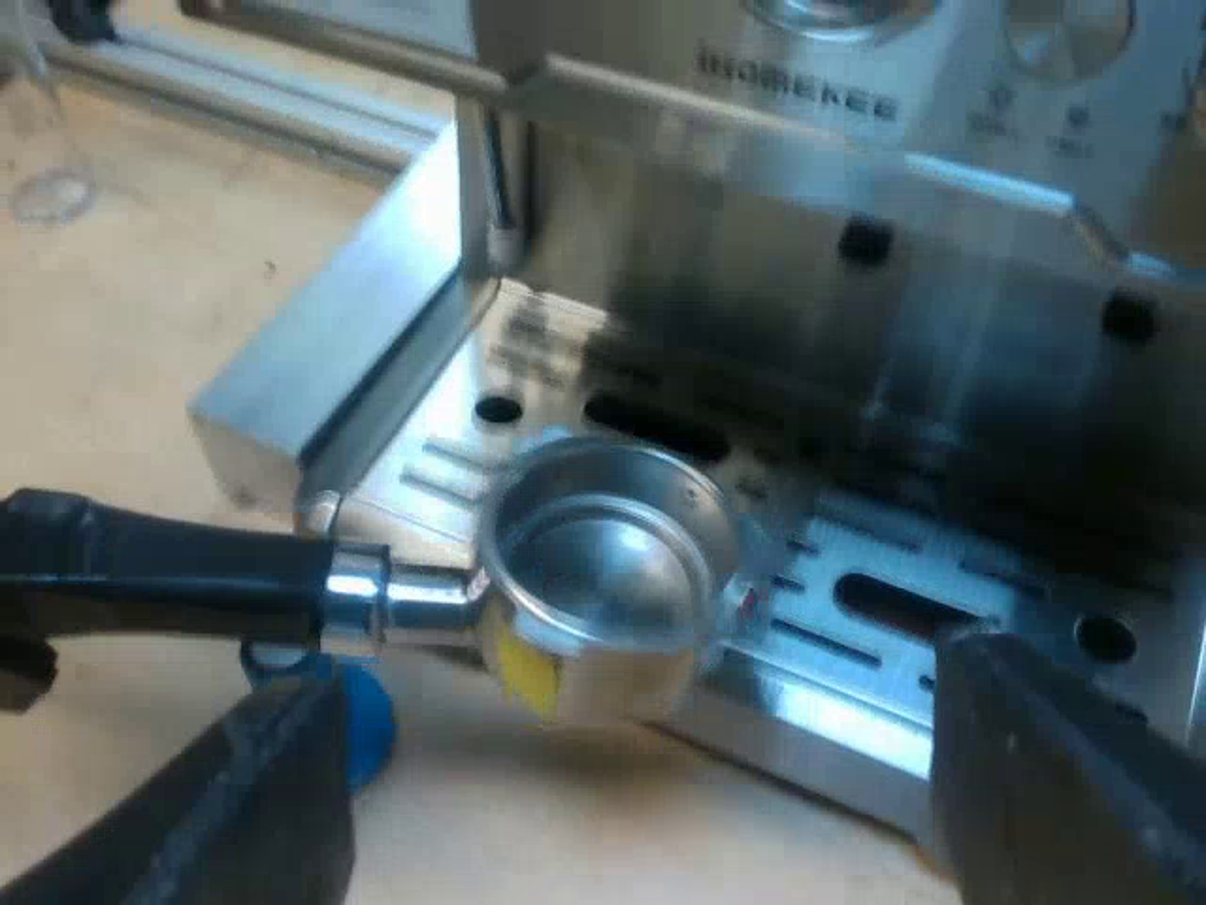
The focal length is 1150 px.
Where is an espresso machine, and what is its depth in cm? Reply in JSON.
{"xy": [863, 255], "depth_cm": 29.5}
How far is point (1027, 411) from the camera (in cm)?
39.4
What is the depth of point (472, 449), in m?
0.413
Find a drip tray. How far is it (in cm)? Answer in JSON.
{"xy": [818, 696], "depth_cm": 35.5}
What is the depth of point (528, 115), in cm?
24.8
